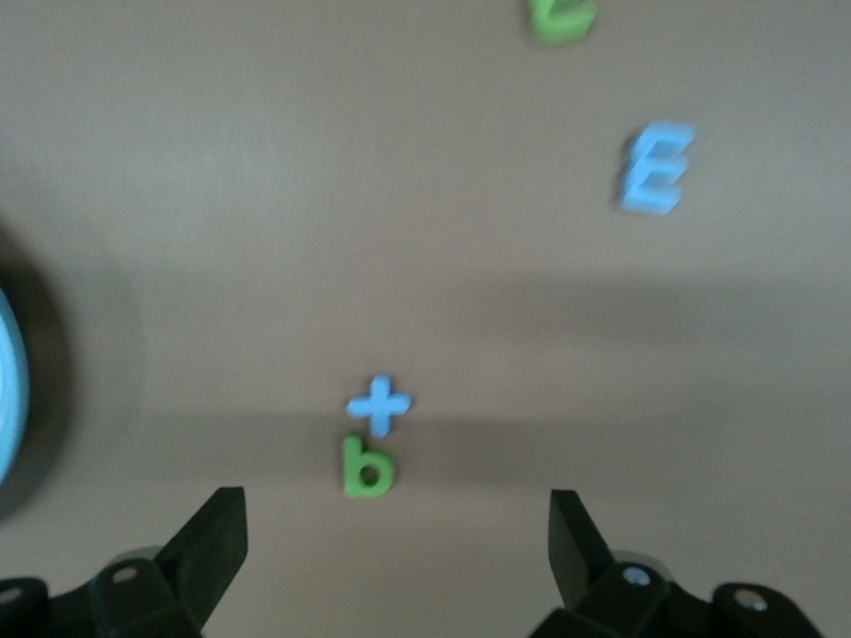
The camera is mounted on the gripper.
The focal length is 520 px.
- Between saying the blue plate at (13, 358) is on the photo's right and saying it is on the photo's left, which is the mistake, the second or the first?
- The first
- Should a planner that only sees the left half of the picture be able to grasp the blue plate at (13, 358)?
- Yes
